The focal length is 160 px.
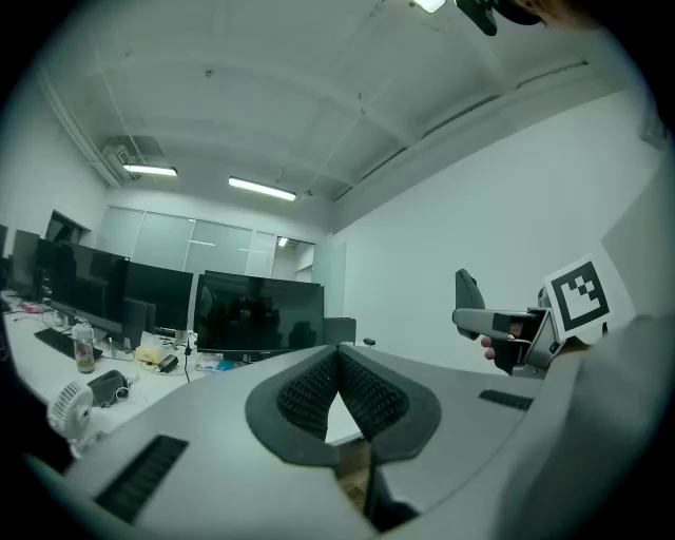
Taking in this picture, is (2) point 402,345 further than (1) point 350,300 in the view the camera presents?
No

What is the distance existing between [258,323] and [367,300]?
1.91 m

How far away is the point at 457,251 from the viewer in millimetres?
1437

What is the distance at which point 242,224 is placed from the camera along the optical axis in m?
3.25

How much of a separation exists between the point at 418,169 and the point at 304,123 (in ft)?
6.90

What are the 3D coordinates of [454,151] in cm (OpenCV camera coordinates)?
(166.4, -169.6, 166.7)

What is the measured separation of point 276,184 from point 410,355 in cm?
437.6

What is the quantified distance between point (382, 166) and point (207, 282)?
3445mm

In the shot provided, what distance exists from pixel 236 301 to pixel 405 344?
183.5 cm

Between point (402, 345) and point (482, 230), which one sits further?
point (402, 345)

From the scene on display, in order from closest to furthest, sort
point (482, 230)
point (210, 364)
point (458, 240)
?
1. point (210, 364)
2. point (482, 230)
3. point (458, 240)

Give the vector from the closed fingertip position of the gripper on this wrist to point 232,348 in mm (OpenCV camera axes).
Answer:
(-550, 355, 573)

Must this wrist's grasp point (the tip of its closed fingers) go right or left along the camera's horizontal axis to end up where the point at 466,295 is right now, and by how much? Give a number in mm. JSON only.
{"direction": "right", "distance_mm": 173}

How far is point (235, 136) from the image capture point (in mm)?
2147

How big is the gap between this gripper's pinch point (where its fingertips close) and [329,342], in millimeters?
1014

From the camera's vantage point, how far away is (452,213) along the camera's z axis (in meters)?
1.52

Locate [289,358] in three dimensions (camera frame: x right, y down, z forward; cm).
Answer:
(-2.9, 5.3, 8.6)

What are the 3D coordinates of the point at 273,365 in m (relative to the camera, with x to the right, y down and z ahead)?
(-0.035, 0.052, 0.075)

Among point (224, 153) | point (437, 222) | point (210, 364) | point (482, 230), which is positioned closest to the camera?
point (210, 364)

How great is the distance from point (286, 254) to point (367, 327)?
8.737 ft

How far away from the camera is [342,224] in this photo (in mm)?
3924

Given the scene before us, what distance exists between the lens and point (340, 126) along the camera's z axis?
2205 millimetres

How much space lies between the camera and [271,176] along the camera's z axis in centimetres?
344.1

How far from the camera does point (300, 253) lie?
408.2 centimetres

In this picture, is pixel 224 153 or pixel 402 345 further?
pixel 224 153

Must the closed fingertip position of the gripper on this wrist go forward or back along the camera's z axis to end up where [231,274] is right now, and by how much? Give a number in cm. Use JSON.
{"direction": "forward", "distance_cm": 63.8}

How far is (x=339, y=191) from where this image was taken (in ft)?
13.57
